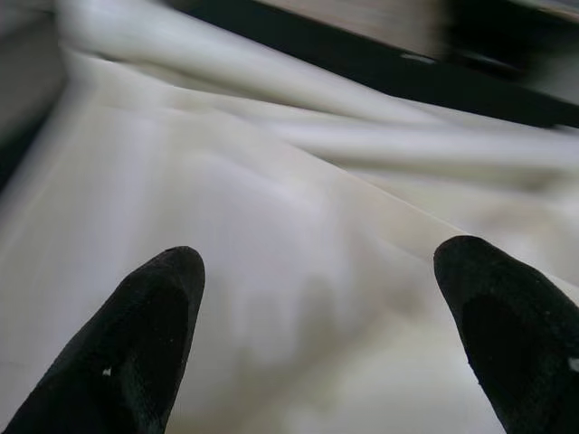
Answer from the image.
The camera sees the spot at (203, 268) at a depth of 9.6 centimeters.
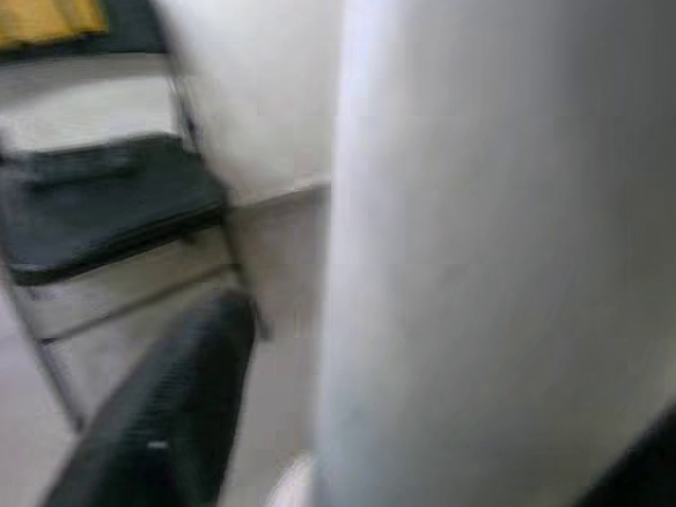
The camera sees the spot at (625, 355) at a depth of 5.0 centimeters.
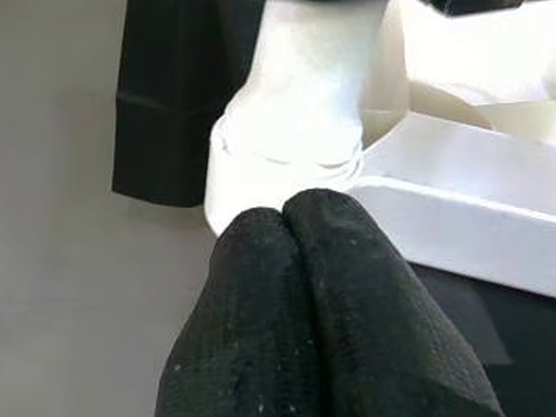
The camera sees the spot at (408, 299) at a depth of 7.0 centimeters.
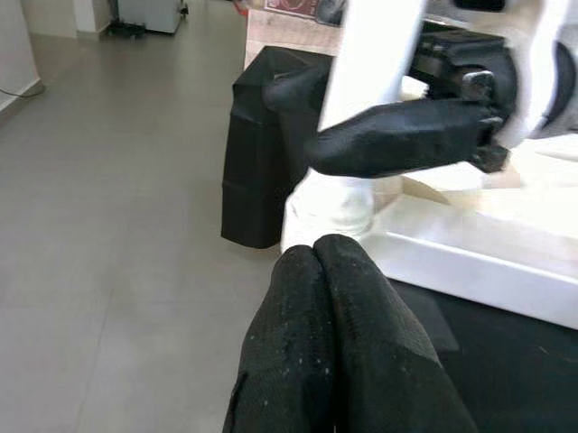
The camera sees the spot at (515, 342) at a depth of 21.8 centimeters.
